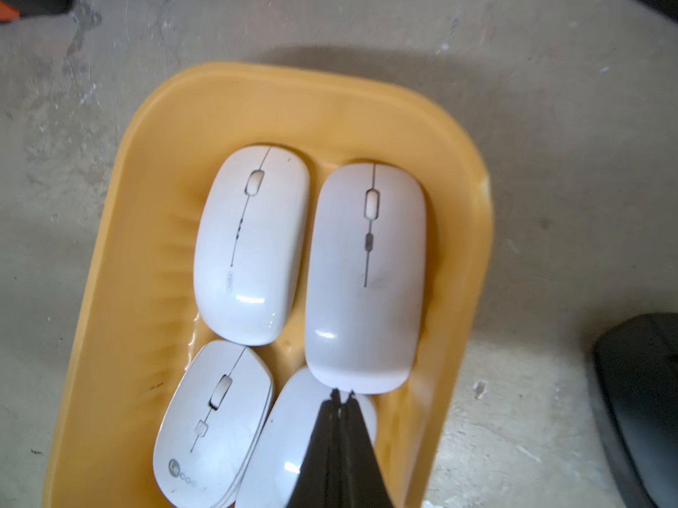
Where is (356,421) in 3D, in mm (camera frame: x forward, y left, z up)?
(83, -5, -45)

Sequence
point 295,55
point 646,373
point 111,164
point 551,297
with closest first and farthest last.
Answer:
point 646,373
point 551,297
point 295,55
point 111,164

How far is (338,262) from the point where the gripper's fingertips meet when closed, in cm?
6.4

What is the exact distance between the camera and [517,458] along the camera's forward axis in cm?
14.8

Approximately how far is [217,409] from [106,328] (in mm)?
70

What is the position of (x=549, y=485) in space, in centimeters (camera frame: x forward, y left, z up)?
(14.4, -10.6, -10.8)

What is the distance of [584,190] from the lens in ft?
0.472

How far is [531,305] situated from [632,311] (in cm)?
4.3

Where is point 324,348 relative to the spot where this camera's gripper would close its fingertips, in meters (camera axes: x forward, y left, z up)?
(0.043, 0.006, 0.008)

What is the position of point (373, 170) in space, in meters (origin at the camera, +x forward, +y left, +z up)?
(0.146, -0.018, 0.040)

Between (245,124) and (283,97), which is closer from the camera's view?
(283,97)

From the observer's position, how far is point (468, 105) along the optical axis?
0.158 m

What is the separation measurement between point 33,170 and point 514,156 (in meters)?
0.364

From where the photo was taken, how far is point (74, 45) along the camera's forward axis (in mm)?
231

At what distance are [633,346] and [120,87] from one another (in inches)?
13.67

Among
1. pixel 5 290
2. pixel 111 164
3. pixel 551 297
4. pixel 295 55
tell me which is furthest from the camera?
pixel 5 290

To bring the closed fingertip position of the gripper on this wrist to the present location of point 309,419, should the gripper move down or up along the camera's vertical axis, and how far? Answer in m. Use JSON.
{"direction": "down", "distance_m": 0.030}

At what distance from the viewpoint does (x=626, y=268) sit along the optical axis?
0.139m

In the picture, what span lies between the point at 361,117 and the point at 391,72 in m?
0.071

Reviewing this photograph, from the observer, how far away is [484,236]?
0.093 metres

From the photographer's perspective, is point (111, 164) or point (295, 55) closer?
point (295, 55)

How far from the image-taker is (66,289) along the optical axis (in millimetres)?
226

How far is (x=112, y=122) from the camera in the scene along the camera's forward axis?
0.219m

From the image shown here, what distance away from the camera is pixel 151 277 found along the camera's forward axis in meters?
0.159

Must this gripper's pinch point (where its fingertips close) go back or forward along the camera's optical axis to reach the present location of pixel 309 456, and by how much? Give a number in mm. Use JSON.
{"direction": "back", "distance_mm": 26}

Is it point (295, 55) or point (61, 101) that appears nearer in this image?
point (295, 55)

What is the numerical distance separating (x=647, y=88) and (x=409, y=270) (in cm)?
14.1
